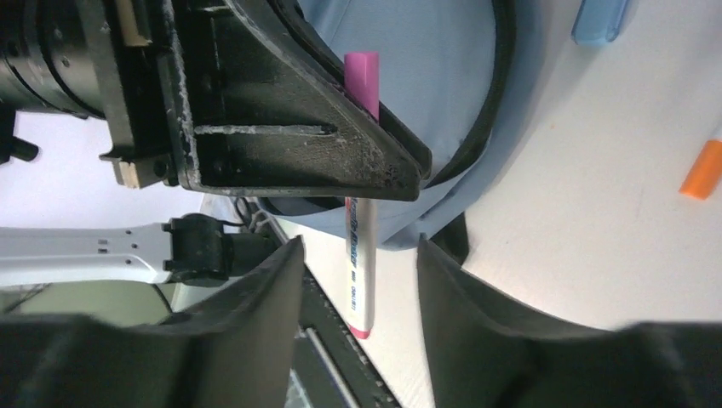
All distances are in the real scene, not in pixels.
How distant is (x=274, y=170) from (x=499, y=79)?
141 millimetres

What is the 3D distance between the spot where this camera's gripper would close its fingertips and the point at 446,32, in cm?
15.8

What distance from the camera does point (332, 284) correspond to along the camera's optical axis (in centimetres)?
44.1

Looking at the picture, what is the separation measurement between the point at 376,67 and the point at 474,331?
0.090 meters

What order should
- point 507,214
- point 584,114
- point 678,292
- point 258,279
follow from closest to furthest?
1. point 258,279
2. point 678,292
3. point 584,114
4. point 507,214

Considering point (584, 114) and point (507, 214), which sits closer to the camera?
point (584, 114)

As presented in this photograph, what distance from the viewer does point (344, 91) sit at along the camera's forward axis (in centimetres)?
12.2

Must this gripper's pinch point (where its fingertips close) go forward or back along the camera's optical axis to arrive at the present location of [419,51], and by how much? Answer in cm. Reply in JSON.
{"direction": "forward", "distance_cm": 10.6}

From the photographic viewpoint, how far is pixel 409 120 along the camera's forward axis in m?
0.285

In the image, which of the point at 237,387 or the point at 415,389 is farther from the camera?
the point at 415,389

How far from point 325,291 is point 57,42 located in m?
0.366

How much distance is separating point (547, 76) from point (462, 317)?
243mm

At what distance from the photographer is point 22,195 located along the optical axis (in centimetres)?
60.7

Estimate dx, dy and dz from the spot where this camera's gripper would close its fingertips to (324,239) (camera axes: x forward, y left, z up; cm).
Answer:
(30.7, 4.7, -2.7)

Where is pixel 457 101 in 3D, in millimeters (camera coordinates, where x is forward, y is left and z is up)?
(231, -59, 65)

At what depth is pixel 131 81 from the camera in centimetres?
11.8

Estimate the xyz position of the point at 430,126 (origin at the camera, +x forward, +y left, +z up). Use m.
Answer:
(0.262, -0.047, 0.056)

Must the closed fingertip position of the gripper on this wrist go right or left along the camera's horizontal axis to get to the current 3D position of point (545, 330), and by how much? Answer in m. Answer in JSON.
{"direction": "right", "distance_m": 0.033}

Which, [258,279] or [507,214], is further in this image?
[507,214]

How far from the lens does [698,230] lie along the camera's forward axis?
195 millimetres

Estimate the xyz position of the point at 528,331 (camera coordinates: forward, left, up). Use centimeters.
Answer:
(6.3, -2.8, -2.2)

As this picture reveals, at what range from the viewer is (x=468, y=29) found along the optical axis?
21.5cm

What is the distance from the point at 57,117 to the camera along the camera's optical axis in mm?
575

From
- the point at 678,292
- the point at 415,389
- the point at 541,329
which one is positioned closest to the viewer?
the point at 541,329

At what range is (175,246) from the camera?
43.8 centimetres

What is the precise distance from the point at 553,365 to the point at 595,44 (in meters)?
0.258

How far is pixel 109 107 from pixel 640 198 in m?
0.267
